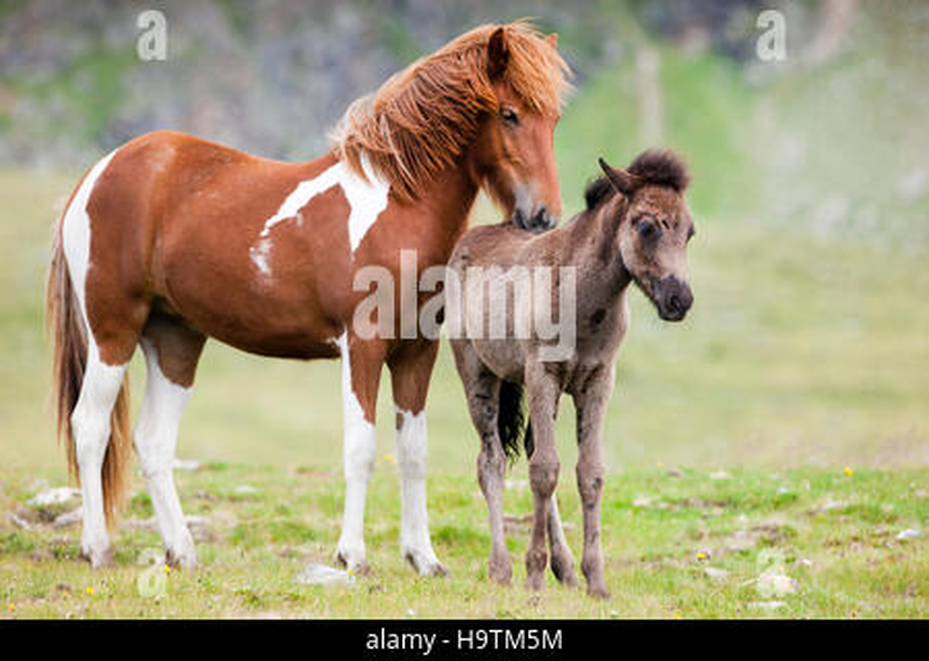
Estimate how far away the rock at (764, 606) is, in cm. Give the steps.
Opposite edges: (746, 606), (787, 606)
Physical span ≈ 28.5 cm
Apparent span = 787 − 746 = 41 px
Focal length ≈ 2180 px
Distance from the camera = focal length × physical span ÷ apparent span = 2180 × 28.5 ÷ 41 = 1515.4 cm
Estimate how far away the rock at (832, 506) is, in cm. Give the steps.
Opposite edges: (819, 508), (848, 502)
Physical span ≈ 29.8 cm
Apparent span = √((848 − 819)² + (508 − 502)²) = 30 px
Distance from the camera = focal length × physical span ÷ apparent span = 2180 × 29.8 ÷ 30 = 2165.5 cm
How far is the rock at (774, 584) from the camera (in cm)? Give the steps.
Opposite edges: (755, 584), (798, 584)
Physical span ≈ 33.0 cm
Apparent span = 798 − 755 = 43 px
Distance from the camera = focal length × physical span ÷ apparent span = 2180 × 33.0 ÷ 43 = 1673.0 cm
